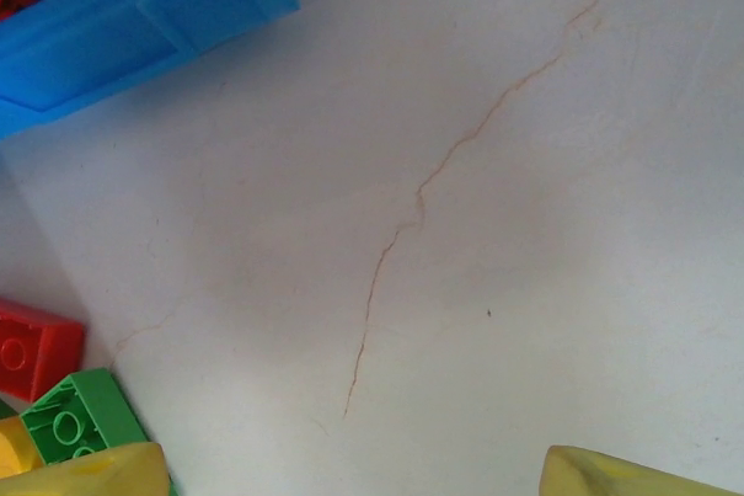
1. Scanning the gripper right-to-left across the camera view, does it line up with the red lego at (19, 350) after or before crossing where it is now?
After.
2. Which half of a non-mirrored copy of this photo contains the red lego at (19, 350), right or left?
Left.
